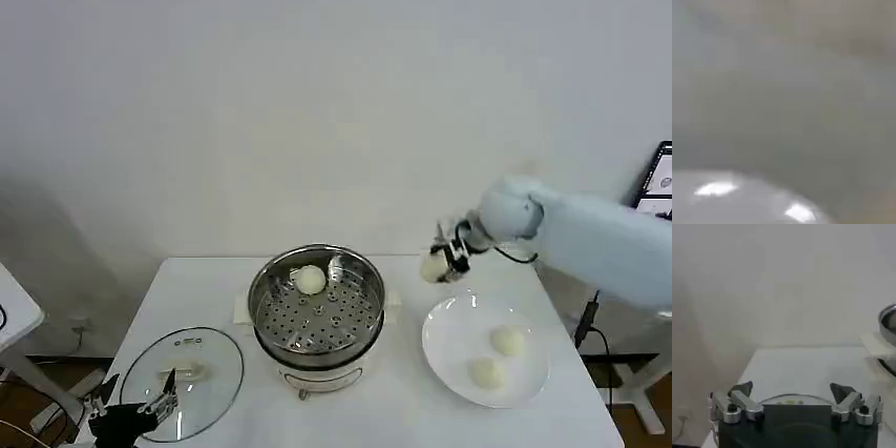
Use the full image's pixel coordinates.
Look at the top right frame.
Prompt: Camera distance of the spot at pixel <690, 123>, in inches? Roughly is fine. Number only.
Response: 13

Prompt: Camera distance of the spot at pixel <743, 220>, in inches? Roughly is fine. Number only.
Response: 13

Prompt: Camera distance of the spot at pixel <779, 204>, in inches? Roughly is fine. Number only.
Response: 13

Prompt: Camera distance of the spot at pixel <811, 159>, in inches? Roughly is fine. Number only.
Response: 14

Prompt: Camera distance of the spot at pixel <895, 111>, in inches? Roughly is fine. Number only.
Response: 14

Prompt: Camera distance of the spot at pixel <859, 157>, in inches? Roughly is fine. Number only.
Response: 14

